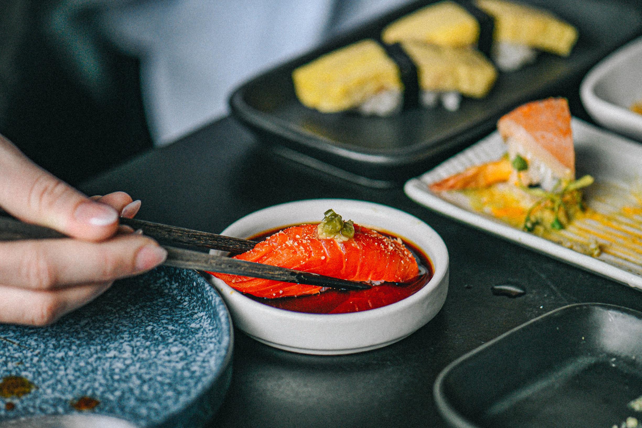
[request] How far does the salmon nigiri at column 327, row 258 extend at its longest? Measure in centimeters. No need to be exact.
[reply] 8 cm
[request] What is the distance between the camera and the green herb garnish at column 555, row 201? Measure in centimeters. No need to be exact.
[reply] 46 cm
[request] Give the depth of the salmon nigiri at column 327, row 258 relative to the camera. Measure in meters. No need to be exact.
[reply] 0.38 m
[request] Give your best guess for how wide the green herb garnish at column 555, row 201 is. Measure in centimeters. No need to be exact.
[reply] 4 cm
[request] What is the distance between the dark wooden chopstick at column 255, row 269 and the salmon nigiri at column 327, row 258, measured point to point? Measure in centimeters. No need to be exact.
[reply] 3 cm
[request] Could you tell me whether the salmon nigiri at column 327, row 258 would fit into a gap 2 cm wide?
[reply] No
